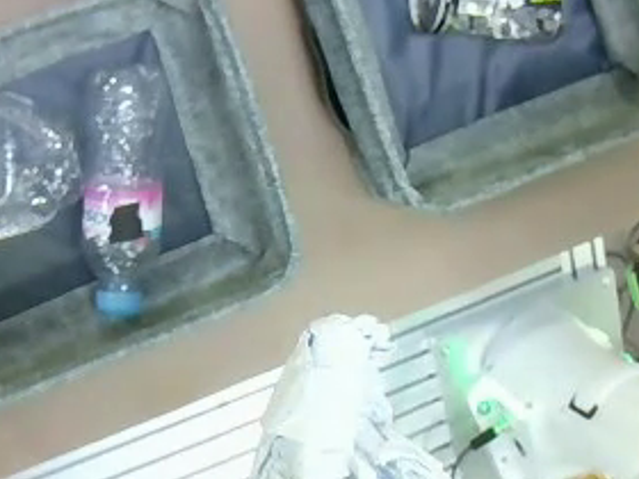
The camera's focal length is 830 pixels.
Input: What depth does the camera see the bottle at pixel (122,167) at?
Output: Approx. 52.3 cm
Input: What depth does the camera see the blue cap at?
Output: Approx. 56.6 cm
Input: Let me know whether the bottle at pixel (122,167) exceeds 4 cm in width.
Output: Yes
